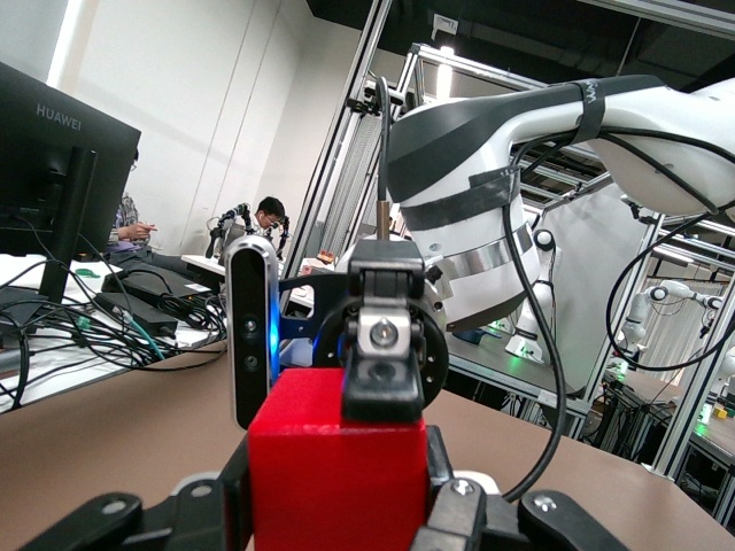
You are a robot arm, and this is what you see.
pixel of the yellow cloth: not in frame
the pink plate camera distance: not in this picture
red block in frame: true
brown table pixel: (102,431)
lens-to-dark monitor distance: 87.6 centimeters
